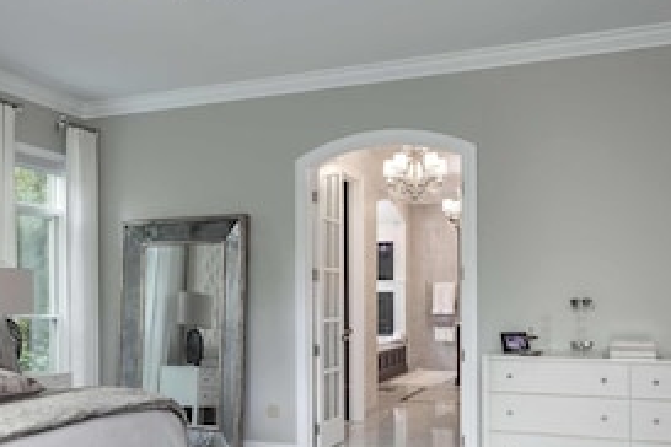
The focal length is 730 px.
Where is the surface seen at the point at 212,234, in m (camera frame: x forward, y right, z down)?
(5.62, -0.97, 0.10)

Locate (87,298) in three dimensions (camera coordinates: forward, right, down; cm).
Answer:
(571, -202, 61)

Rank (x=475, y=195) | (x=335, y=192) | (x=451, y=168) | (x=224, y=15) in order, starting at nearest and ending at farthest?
(x=224, y=15) < (x=475, y=195) < (x=335, y=192) < (x=451, y=168)

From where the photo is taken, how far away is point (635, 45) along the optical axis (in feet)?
15.8

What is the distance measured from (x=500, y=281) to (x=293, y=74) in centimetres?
208

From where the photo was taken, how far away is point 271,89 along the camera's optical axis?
18.3 ft

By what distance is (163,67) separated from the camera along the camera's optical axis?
5.18 metres

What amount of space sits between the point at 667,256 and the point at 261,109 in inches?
117

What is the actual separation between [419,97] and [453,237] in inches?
262

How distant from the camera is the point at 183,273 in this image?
18.6ft

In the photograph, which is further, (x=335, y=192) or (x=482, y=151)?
(x=335, y=192)

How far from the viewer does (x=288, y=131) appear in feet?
18.2

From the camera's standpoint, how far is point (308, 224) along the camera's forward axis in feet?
18.1

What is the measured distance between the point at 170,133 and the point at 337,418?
2.70 m

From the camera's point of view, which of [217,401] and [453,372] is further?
[453,372]

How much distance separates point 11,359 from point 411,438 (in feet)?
11.5

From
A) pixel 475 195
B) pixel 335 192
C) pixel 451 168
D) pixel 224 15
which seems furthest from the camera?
pixel 451 168

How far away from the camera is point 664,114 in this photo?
15.7 ft

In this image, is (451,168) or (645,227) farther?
(451,168)

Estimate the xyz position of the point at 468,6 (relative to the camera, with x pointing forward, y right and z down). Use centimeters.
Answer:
(429, 71, -119)

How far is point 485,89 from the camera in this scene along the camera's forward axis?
511cm

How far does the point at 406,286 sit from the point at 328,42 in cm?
689

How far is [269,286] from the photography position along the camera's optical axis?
218 inches
